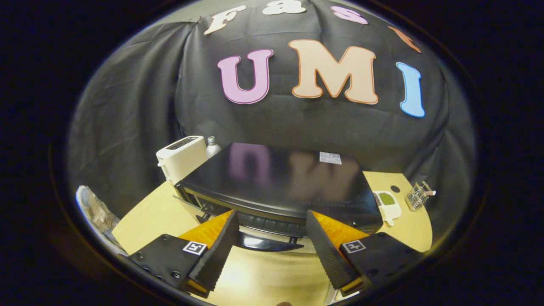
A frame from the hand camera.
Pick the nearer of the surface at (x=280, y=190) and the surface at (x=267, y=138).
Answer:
The surface at (x=280, y=190)
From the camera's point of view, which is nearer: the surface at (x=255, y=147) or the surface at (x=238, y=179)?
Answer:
The surface at (x=238, y=179)
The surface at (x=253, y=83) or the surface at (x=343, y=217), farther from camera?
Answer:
The surface at (x=253, y=83)
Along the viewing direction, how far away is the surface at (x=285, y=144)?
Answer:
63.5 cm
